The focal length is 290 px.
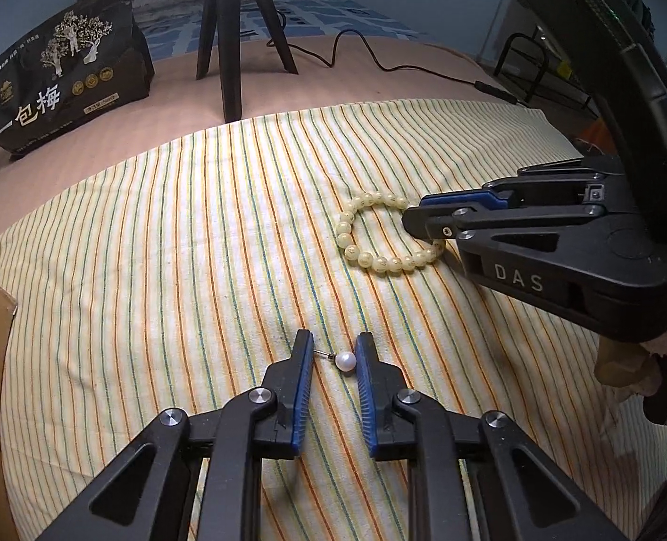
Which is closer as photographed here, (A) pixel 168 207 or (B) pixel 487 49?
(A) pixel 168 207

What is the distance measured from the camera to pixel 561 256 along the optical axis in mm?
59

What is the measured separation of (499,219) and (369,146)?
12.7cm

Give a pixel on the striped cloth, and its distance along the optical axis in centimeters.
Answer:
(190,252), 13.7 centimeters

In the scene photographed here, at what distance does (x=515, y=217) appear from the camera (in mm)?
86

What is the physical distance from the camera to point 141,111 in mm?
211

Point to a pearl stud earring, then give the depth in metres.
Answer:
(344, 359), 0.115 metres

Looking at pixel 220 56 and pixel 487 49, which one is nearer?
pixel 220 56

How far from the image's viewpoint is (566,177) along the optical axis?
0.097 metres

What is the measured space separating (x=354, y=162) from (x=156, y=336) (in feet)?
0.506

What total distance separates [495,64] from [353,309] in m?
2.255

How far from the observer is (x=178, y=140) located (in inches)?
7.00

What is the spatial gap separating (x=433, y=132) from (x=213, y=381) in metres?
0.237

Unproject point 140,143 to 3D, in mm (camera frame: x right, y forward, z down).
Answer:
(-158, 183, -103)

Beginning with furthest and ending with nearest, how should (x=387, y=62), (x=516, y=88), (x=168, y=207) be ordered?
(x=516, y=88)
(x=387, y=62)
(x=168, y=207)

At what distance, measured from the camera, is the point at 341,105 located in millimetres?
217

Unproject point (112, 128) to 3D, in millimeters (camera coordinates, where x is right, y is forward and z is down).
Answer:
(-216, 195, -137)

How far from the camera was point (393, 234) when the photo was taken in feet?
0.509

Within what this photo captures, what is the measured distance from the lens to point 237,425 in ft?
0.210
